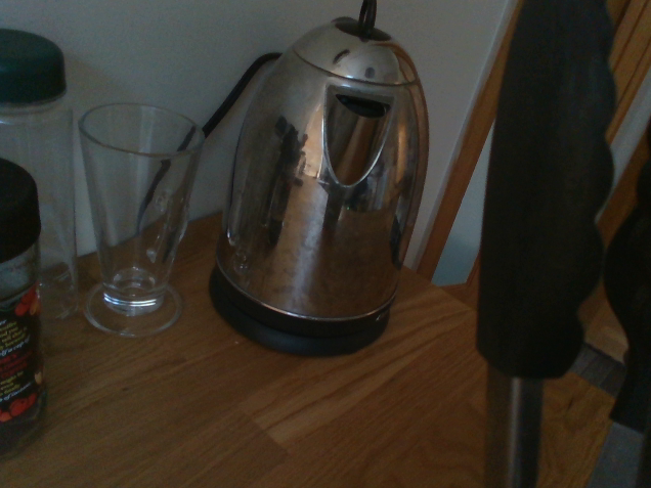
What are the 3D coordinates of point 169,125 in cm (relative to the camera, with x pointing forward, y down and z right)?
(42.0, -8.0, -10.5)

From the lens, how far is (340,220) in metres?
0.427

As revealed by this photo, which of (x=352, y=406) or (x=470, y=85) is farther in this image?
(x=470, y=85)

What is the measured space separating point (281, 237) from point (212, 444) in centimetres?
14.3

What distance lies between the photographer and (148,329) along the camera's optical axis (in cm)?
43.8

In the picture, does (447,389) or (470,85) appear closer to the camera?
(447,389)

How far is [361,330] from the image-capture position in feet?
1.591

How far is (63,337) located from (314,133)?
21.5 centimetres

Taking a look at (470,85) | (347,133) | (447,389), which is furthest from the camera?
(470,85)

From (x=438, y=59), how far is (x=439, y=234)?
1.089ft

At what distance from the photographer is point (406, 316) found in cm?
52.9

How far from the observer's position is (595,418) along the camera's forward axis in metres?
0.484

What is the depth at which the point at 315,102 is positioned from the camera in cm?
39.3

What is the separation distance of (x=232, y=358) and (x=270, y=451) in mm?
77

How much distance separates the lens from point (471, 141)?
0.894 meters

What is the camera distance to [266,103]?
1.363 feet

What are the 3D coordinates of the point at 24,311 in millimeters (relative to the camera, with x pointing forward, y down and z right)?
(295, 32, -141)

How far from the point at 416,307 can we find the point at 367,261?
0.106 metres

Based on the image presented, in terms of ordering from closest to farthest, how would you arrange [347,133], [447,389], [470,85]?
[347,133], [447,389], [470,85]

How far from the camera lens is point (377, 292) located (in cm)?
48.5

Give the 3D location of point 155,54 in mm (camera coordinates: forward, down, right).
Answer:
(458, -139, -125)

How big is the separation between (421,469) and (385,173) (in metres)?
0.194
